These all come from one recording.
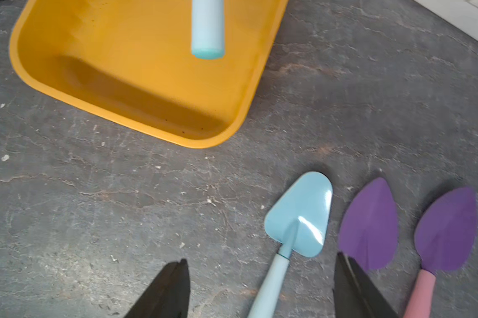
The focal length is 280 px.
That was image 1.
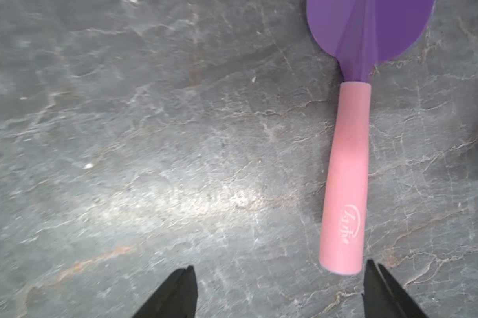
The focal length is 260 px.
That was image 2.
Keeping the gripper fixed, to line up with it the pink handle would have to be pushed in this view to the left.
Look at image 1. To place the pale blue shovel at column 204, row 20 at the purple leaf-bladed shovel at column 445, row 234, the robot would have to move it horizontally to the right in the image.
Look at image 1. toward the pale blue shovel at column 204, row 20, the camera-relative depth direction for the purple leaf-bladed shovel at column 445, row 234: closer
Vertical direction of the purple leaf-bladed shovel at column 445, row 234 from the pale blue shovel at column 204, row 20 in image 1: down
